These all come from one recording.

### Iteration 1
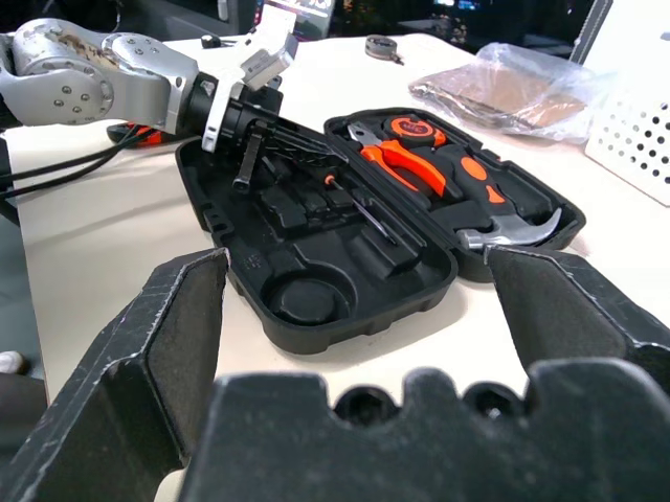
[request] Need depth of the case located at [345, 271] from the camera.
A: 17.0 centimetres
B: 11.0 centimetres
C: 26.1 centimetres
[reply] C
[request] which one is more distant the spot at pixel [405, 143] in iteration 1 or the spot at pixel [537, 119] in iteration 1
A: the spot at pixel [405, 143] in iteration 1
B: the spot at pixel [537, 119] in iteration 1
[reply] B

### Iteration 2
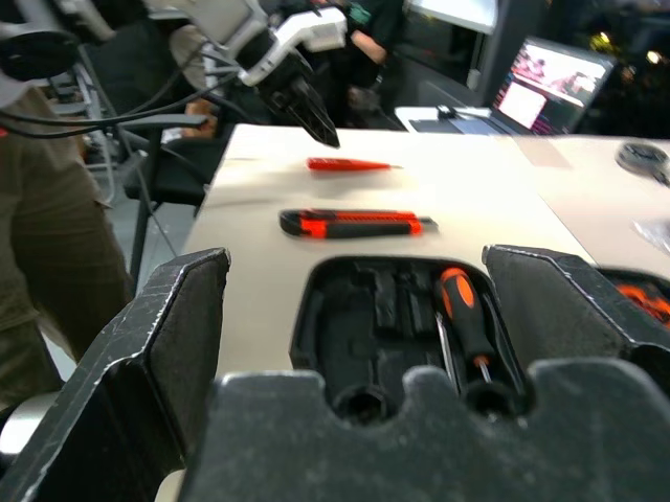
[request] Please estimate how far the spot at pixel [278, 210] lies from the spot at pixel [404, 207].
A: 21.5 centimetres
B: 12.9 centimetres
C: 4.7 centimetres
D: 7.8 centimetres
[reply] B

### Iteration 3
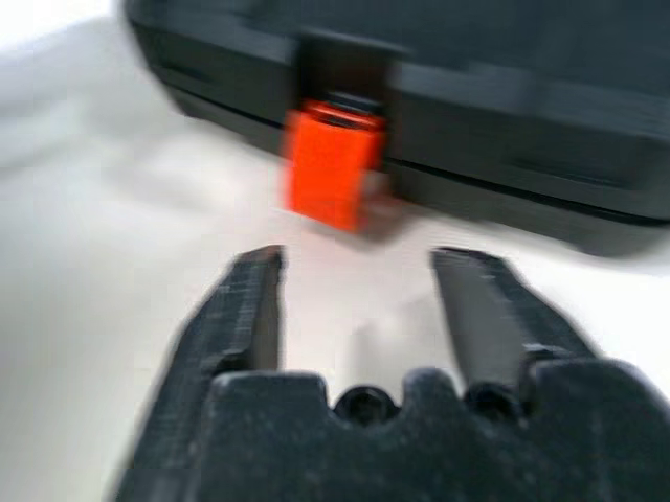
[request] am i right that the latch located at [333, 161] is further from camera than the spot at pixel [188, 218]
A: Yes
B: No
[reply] B
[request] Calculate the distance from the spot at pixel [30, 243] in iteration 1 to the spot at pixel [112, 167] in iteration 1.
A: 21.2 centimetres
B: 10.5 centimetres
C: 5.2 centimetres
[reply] B
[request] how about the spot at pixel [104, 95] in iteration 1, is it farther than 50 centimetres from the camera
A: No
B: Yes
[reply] A
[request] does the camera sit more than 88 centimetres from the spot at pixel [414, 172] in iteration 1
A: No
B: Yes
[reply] A
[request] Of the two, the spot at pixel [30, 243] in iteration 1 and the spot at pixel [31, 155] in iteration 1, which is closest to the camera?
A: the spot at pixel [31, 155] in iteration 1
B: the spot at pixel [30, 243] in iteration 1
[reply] B
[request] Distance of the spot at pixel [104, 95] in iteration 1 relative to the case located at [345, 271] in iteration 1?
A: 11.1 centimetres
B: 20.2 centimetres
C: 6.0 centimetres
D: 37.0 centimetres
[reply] B
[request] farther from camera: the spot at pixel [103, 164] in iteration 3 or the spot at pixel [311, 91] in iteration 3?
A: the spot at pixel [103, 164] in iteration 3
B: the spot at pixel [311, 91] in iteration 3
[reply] A
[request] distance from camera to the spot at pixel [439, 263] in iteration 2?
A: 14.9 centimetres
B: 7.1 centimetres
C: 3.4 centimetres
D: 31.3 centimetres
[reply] D
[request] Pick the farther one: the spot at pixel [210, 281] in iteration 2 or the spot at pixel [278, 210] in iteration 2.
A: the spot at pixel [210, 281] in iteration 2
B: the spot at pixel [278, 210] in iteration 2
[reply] B
